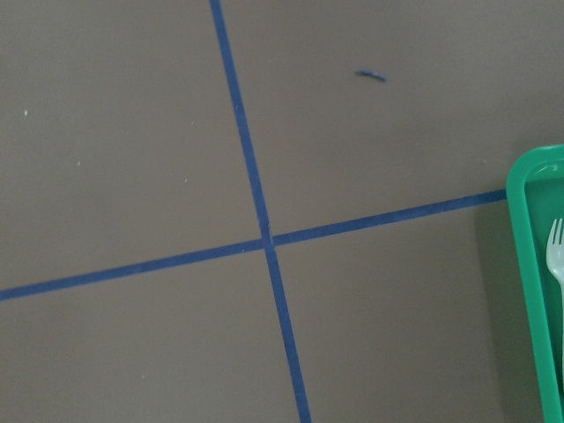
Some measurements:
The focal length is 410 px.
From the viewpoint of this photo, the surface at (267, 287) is 379 mm away.
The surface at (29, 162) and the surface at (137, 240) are 134 mm apart.
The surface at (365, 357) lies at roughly 370 mm from the camera.
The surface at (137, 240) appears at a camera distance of 389 mm.
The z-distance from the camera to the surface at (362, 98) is 385 mm.
